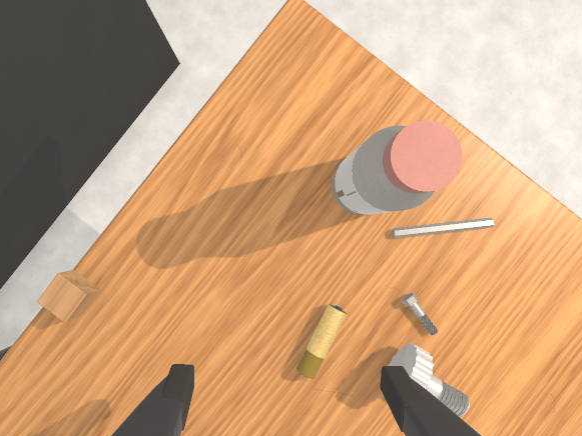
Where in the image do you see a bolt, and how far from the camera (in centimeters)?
(422,374), 27.3 centimeters

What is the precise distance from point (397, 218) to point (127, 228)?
19.1cm

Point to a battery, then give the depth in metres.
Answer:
[321,341], 0.292 metres

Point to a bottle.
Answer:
[398, 168]

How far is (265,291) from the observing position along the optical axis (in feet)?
1.000

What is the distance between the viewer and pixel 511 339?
313 millimetres

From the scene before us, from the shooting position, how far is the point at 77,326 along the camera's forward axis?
29.7 cm

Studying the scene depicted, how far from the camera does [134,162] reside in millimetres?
896

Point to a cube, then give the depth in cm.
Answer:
(68, 295), 27.4 cm

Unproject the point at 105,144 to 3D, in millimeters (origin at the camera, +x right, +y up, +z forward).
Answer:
(-374, 149, 853)

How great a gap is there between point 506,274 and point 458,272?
0.034 meters

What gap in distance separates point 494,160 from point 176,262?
0.235 metres

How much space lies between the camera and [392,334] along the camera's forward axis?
309 mm

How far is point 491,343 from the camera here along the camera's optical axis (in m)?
0.312

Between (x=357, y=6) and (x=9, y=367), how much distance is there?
904 millimetres

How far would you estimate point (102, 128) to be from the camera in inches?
31.43

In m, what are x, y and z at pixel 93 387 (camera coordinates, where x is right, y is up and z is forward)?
(-0.140, -0.120, 0.297)

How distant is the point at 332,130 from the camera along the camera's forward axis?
30.9cm
